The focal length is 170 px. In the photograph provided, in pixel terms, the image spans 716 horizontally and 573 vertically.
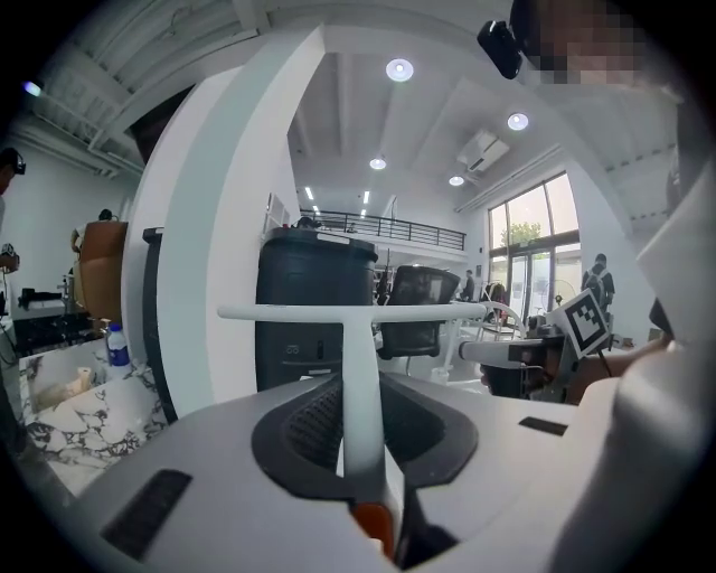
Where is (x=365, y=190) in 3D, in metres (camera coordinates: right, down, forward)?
(0.264, -3.415, 5.482)

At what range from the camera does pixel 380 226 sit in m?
5.718

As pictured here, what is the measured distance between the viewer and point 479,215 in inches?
197.61

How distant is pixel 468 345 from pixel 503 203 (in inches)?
263.45

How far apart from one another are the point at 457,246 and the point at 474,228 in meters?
0.940

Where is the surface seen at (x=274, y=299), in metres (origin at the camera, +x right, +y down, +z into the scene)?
(-0.330, 0.048, 0.630)

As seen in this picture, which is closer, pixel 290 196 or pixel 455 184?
pixel 290 196

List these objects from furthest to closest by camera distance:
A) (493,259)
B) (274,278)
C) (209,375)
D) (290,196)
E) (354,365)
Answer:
1. (493,259)
2. (290,196)
3. (274,278)
4. (209,375)
5. (354,365)

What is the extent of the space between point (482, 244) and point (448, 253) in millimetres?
1260

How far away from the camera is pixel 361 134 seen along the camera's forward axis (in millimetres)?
4021

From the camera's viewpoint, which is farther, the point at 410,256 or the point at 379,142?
the point at 410,256

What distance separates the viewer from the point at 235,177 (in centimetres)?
33.5

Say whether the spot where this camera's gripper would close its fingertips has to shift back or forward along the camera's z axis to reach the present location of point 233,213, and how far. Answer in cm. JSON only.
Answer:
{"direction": "forward", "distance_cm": 25.4}

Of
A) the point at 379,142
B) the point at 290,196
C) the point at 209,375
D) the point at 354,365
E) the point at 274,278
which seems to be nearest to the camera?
the point at 354,365

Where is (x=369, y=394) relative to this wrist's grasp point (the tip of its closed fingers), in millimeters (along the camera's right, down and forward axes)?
(-1, 11, -18)

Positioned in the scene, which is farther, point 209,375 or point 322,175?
point 322,175

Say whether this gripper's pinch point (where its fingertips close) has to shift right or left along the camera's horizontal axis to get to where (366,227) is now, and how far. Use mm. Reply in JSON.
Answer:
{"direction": "right", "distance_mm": 295}

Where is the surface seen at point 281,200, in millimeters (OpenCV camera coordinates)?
(-1060, -1201, 2077)

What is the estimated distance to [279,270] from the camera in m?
0.632

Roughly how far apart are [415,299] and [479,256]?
5.729 metres

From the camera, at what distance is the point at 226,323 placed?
388 mm

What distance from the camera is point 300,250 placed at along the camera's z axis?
64.7 cm

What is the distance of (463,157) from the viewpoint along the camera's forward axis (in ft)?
12.301

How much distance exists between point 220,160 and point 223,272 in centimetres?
29.7

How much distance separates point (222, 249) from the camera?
1.141 feet

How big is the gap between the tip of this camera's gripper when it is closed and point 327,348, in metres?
0.636

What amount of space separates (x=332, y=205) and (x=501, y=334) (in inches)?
243.59
